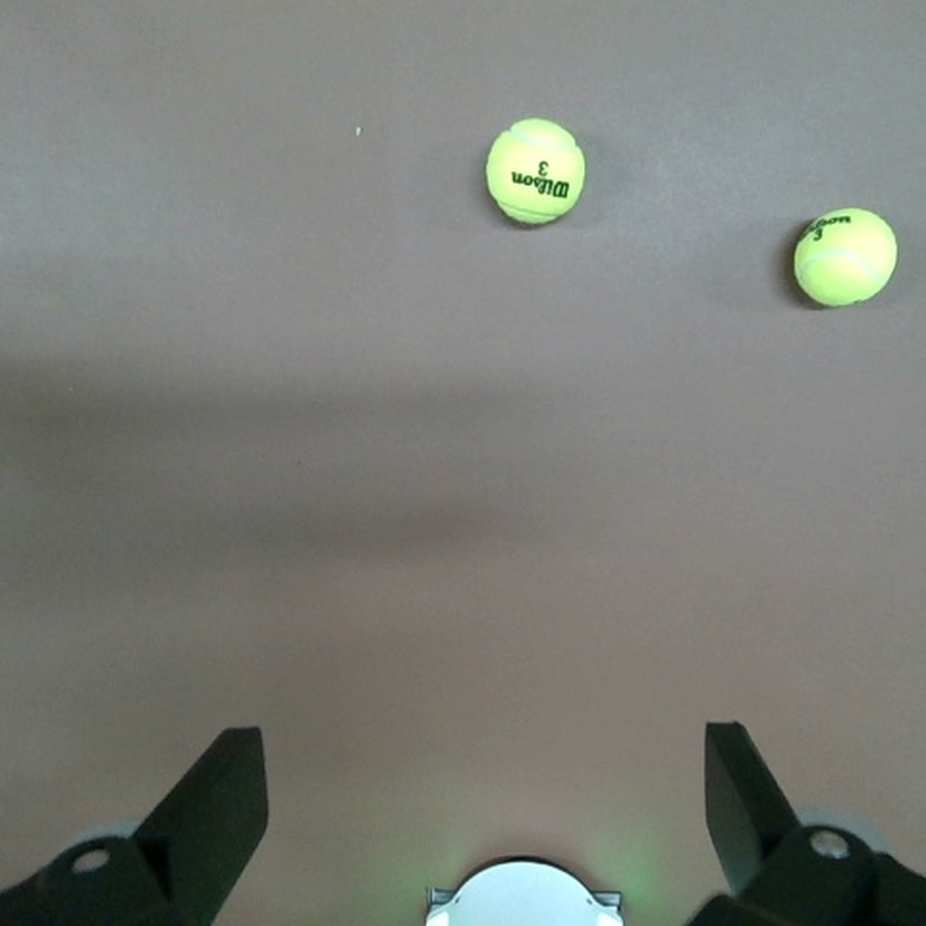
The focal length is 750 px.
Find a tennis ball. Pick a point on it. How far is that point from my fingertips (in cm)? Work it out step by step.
Where the fingertips would meet: pixel (485, 737), depth: about 16.4 cm
Tennis ball: pixel (537, 164), depth: about 49.6 cm
Forward = object depth - fingertip depth = 49.6 - 16.4 = 33.2 cm
Right of the fingertips: about 1.2 cm
Down from the fingertips: about -26.0 cm
Total distance = sqrt(forward^2 + right^2 + down^2) = sqrt(33.2^2 + 1.2^2 + (-26.0)^2) = 42.2 cm
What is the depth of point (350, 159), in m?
0.554
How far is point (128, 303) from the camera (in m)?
0.584
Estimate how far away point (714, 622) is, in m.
0.638
